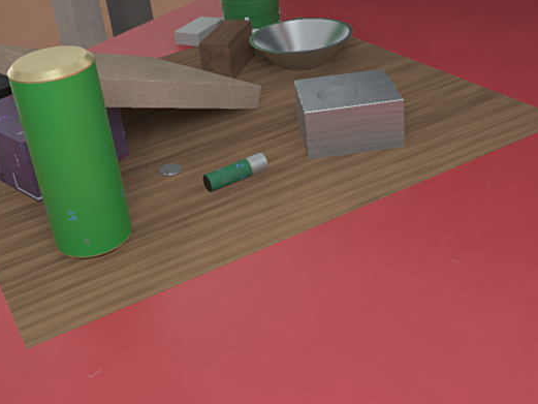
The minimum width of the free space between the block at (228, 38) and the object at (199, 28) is 5.0 cm.
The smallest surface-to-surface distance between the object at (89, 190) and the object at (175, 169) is 6.4 cm.
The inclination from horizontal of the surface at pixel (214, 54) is 90 deg.
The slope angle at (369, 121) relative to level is 90 deg.
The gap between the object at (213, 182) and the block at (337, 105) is 3.4 cm.
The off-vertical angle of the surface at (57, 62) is 90 deg.
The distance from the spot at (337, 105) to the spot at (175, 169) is 13.7 cm.
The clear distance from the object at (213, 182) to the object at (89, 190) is 6.5 cm.
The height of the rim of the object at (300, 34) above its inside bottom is 2.5 cm.
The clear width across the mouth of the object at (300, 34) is 9.7 cm.
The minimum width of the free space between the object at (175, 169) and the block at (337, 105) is 10.0 cm.
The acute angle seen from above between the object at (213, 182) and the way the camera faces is 60 deg.
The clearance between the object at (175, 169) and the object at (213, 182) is 3.5 cm.
